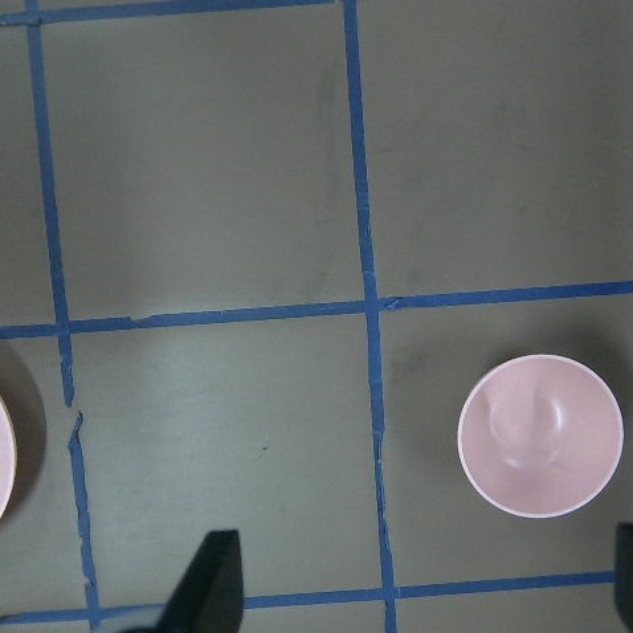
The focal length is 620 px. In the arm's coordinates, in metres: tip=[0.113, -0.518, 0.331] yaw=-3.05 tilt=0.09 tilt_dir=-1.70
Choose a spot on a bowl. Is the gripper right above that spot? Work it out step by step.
Bowl: pixel (542, 420)
Where the gripper would land: (390, 385)
Offset right in the image ~ 0.118 m
Offset up in the image ~ -0.029 m
Image right, in the arm's axes = (cos(yaw), sin(yaw)) = (cos(-3.05), sin(-3.05)) = (-0.996, -0.091)
Image up, in the arm's axes = (-sin(yaw), cos(yaw)) = (0.091, -0.996)
Move = offset right * image right + offset up * image up = 0.118 * (-0.996, -0.091) + (-0.029) * (0.091, -0.996) = (-0.120, 0.018) m
Target = tip + move = (0.113, -0.518) + (-0.120, 0.018) = (-0.007, -0.500) m
Distance to move = sqrt((-0.120)**2 + 0.018**2) = 0.121 m
Lined up (within 0.02 m)? 0.121 >= 0.02, so no
